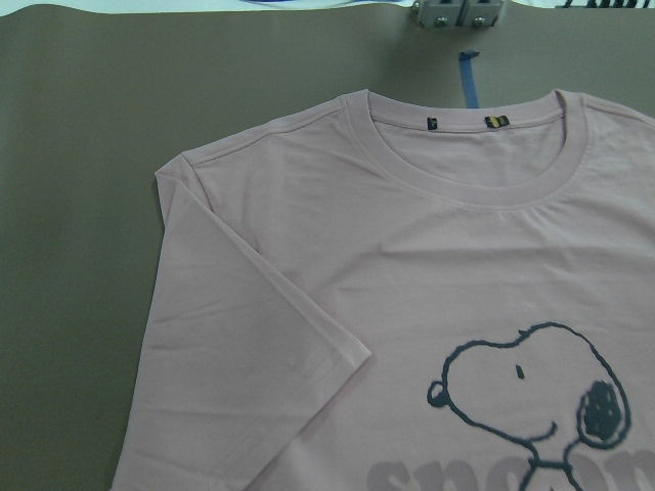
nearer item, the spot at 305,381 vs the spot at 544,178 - the spot at 305,381
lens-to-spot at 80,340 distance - 294 millimeters
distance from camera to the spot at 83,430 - 273 millimeters
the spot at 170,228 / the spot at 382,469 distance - 204 millimeters
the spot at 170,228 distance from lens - 326 millimeters
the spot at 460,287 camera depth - 317 millimeters
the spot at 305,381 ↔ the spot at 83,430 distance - 130 millimeters
